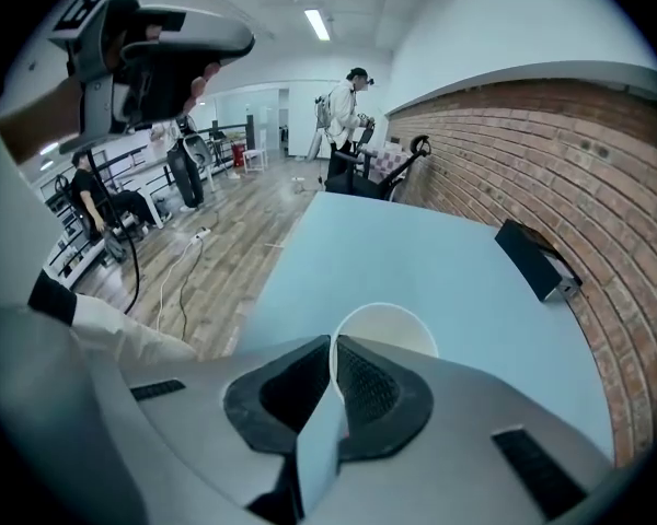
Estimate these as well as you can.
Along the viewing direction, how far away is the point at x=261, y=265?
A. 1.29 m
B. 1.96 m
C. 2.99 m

A

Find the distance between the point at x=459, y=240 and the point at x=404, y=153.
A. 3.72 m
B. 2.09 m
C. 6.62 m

B

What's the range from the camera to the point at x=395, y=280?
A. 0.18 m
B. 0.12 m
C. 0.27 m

C

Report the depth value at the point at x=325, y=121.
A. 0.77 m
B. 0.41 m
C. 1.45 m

C

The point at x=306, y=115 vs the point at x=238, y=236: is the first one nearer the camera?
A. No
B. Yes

A

